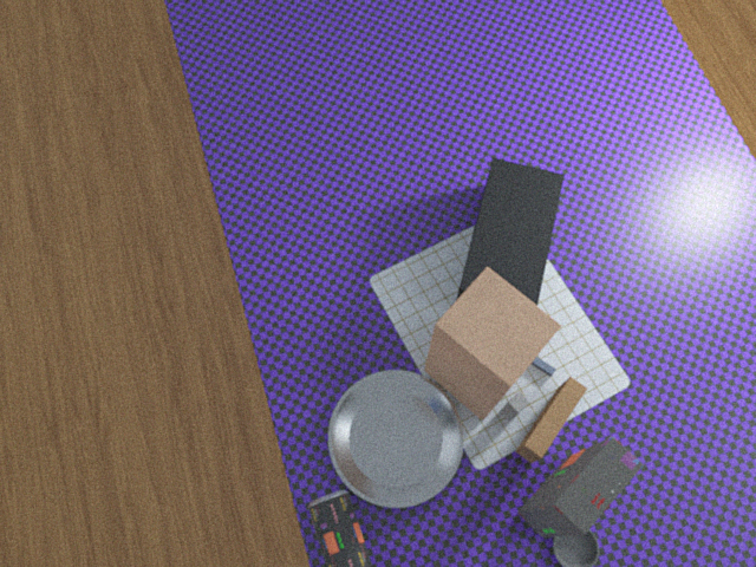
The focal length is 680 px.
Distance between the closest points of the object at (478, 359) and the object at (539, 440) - 4.9 cm
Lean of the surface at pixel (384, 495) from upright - 58 degrees
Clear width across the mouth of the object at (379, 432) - 16.7 cm
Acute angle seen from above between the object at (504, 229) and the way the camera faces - 17 degrees
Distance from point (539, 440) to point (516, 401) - 5.4 cm
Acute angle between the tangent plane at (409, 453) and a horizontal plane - 0 degrees
